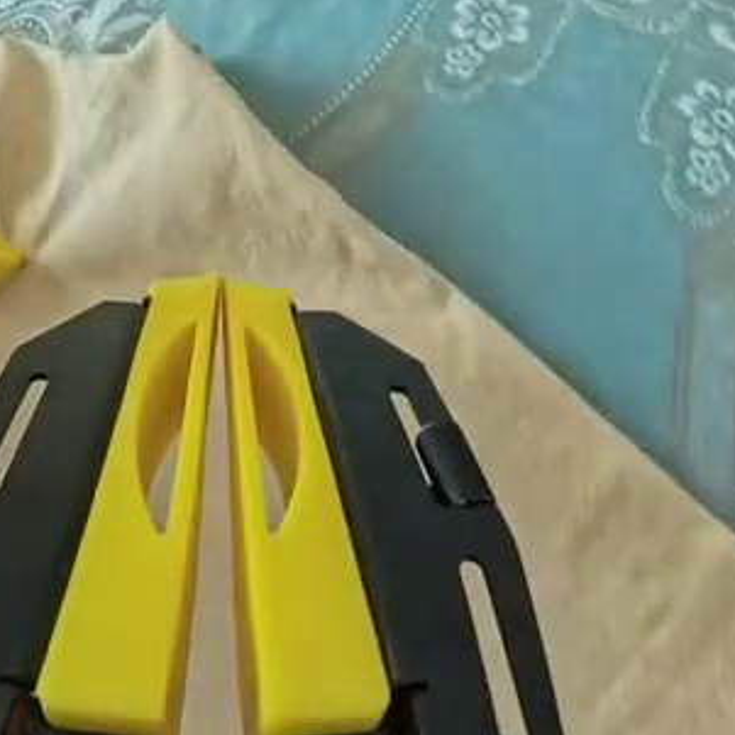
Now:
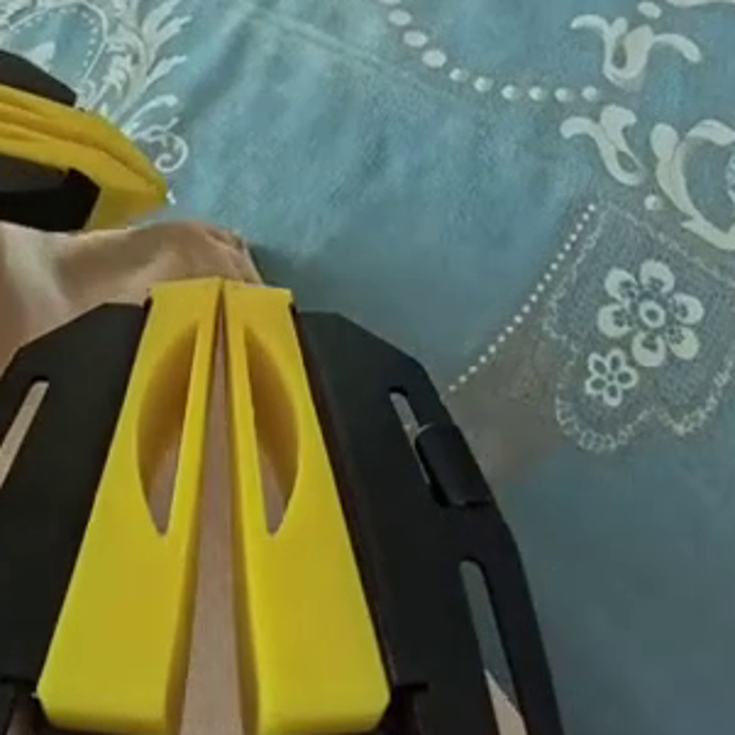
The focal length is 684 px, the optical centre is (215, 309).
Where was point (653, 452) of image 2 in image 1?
[498, 98]
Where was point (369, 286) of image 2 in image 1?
[292, 43]
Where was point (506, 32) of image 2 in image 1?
out of view
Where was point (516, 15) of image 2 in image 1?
out of view
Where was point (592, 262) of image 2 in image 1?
out of view
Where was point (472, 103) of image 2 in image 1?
out of view
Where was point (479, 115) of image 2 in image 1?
out of view
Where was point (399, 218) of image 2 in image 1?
out of view
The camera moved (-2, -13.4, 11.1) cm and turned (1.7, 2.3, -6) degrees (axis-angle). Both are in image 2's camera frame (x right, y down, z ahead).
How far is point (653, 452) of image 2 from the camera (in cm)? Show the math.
Match in image 1: (498, 98)
Lens distortion: too large to triangulate
Estimated depth ≈ 21.7 cm
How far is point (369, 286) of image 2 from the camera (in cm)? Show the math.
Match in image 1: (292, 43)
Lens distortion: too large to triangulate
Estimated depth ≈ 28.4 cm
